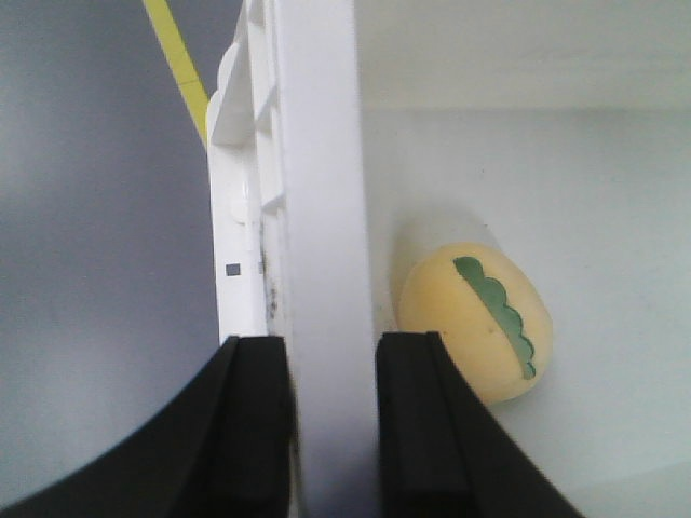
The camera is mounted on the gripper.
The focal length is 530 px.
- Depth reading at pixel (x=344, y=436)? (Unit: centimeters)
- Estimated at 8.7 centimeters.
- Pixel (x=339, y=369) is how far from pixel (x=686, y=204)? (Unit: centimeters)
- Somewhere around 40.5 centimeters.
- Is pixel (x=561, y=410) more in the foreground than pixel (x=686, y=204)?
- yes
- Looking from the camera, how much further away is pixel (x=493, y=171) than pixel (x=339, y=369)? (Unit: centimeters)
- My estimate is 27.0 centimeters.
